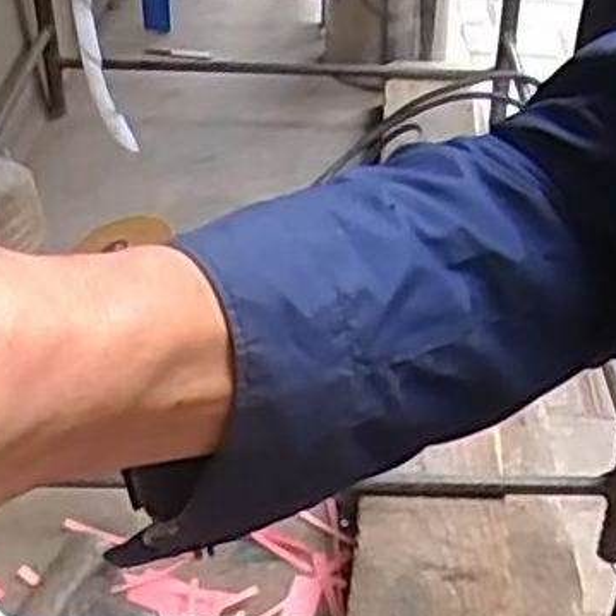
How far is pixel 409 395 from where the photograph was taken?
12.15 inches

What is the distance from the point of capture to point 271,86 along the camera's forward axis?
4.121 ft

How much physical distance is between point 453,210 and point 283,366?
90mm

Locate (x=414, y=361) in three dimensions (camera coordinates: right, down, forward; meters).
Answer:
(0.031, 0.015, 0.305)

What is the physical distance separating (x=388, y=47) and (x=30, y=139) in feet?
1.486

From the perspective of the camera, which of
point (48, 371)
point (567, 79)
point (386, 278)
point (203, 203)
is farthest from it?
point (203, 203)

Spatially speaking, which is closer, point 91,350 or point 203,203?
point 91,350

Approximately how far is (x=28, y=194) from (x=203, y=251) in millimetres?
615

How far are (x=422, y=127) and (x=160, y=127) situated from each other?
0.334m

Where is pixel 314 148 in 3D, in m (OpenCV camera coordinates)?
(0.008, -0.179, 1.167)

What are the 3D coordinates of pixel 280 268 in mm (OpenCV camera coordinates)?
(-7, -10, 271)

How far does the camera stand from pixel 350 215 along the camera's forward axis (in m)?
0.304

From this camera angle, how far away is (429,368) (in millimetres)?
310

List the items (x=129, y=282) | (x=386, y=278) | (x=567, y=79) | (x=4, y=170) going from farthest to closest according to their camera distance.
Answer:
(x=4, y=170) → (x=567, y=79) → (x=386, y=278) → (x=129, y=282)

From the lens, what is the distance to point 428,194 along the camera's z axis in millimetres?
326

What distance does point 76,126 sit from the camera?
1.209 meters

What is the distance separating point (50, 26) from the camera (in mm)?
1151

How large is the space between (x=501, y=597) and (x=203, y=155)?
2.193ft

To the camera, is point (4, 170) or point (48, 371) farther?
point (4, 170)

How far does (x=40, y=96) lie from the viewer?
1130 millimetres

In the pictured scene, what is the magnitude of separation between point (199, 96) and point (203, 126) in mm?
46

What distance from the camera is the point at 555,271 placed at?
341 mm

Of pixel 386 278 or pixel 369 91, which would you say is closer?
pixel 386 278
